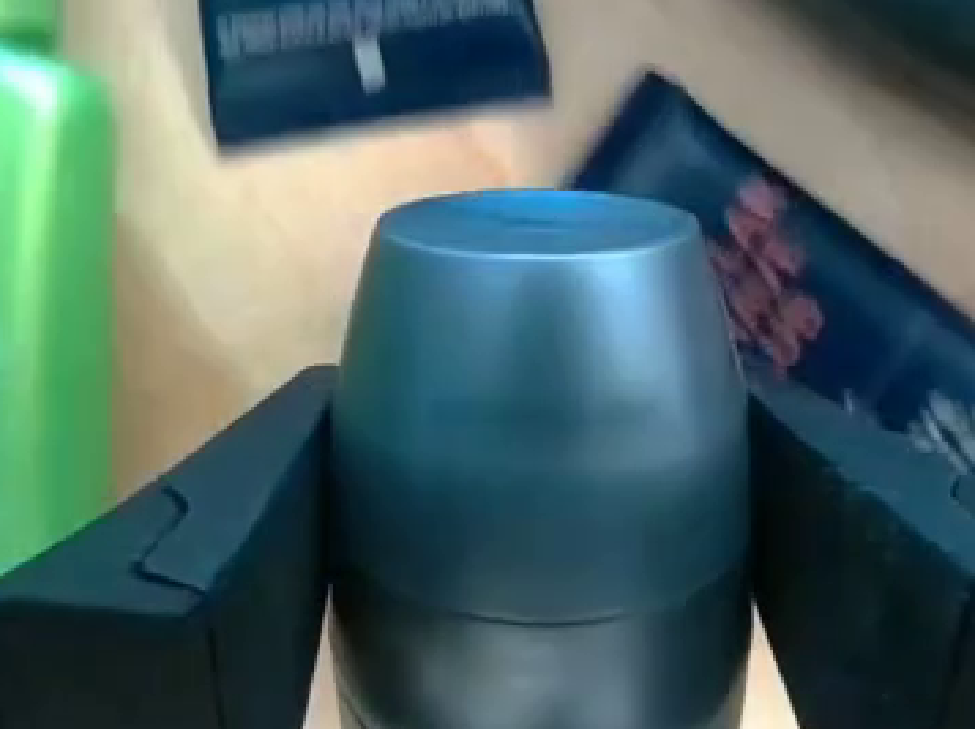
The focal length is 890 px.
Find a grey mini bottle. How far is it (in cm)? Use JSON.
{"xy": [542, 610], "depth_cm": 7.5}
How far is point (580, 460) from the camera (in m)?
0.075
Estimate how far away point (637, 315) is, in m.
0.078
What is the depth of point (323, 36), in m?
0.113
